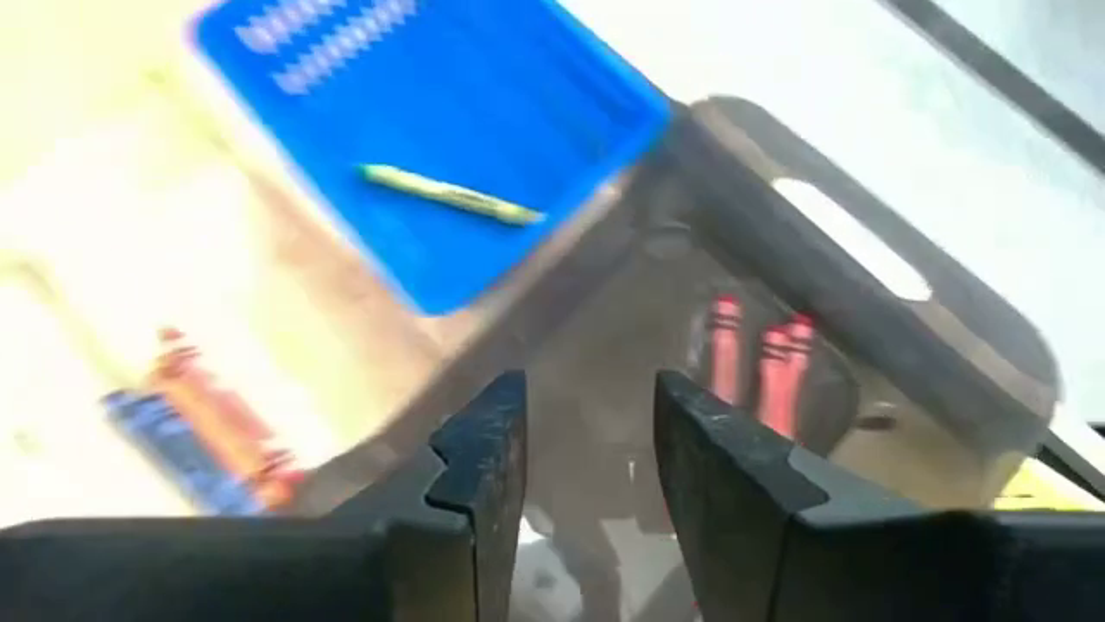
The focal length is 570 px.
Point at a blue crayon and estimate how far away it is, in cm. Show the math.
Pixel: (147, 417)
Opposite edges: (167, 470), (198, 439)
Size in the image = sqrt((198 - 167)^2 + (470 - 439)^2) = 44 px
Physical size ≈ 1.8 cm
Depth = focal length * physical size / size in the image = 570 * 1.8 / 44 = 23.3 cm
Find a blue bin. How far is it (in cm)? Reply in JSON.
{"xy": [470, 92], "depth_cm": 26.4}
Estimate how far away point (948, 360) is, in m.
0.19
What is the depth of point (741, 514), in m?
0.07
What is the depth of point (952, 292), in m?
0.17
